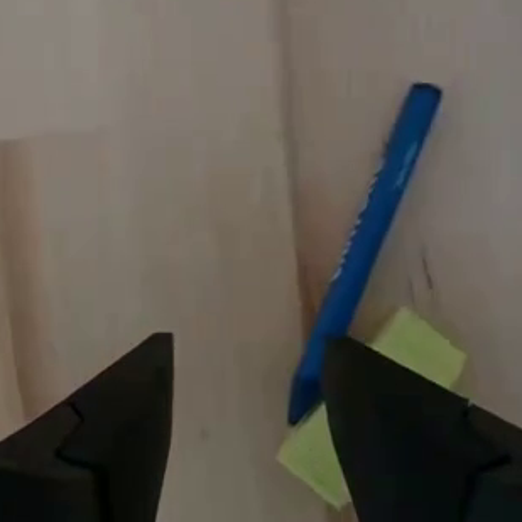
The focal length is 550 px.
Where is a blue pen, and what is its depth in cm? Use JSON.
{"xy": [426, 95], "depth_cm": 13.0}
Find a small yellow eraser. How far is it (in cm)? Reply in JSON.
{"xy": [406, 342], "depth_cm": 13.6}
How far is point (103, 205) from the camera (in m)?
0.147
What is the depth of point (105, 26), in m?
0.143
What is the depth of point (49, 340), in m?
0.151
